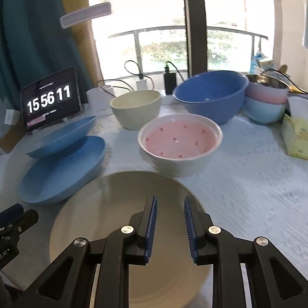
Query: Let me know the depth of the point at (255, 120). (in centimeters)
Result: 30.4 cm
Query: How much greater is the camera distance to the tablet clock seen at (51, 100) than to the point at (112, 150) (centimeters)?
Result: 13.1 cm
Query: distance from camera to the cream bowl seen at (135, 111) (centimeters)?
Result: 30.5 cm
